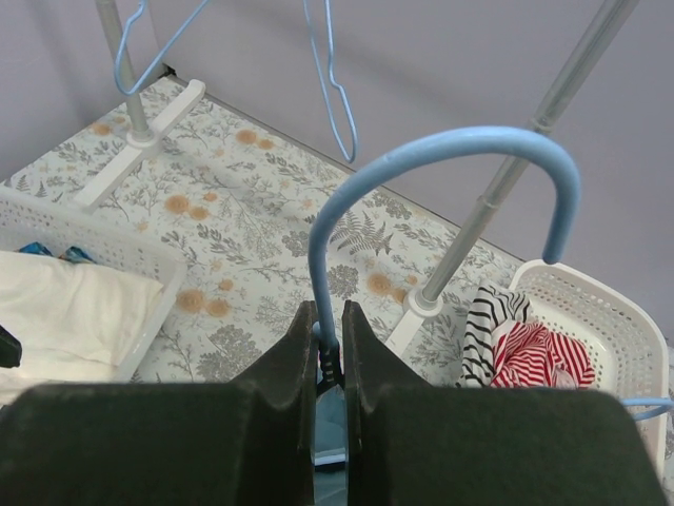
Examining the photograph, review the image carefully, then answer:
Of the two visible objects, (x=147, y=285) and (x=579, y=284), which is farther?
(x=579, y=284)

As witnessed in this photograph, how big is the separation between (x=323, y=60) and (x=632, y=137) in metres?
0.464

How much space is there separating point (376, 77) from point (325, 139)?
17.3cm

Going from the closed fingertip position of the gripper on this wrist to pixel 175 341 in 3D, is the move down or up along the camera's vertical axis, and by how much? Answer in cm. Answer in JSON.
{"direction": "down", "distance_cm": 9.5}

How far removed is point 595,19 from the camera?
295mm

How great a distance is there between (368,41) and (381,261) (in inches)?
13.45

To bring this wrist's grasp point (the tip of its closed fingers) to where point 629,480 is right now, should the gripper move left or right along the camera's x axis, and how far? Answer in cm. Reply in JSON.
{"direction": "right", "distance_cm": 2.2}

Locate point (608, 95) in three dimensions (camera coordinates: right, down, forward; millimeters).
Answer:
(340, -203, 513)

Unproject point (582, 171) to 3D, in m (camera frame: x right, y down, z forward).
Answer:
(0.357, -0.126, 0.597)

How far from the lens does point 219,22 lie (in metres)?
0.718

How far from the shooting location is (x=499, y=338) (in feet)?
1.659

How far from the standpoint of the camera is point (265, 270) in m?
0.648

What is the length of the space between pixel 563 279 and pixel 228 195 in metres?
0.567

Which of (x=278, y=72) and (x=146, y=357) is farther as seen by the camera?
(x=278, y=72)

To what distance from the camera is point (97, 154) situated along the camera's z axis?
2.349ft

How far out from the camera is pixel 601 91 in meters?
0.513

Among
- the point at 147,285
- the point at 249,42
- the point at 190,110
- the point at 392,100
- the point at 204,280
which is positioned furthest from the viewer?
the point at 190,110

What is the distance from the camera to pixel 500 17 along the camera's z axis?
0.511 meters

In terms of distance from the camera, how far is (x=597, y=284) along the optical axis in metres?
0.630

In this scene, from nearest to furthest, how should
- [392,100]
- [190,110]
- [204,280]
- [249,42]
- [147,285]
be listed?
[147,285] → [204,280] → [392,100] → [249,42] → [190,110]

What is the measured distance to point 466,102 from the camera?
0.612 metres

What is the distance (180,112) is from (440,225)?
0.533 metres

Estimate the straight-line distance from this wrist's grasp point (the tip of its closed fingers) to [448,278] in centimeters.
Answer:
44.4

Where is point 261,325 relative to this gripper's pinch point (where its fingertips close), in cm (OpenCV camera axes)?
(-10.8, 7.8, 45.0)

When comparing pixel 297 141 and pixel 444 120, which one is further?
pixel 297 141

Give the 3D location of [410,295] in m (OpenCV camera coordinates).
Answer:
(0.112, 0.058, 0.636)

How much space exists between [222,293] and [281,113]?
38.5cm
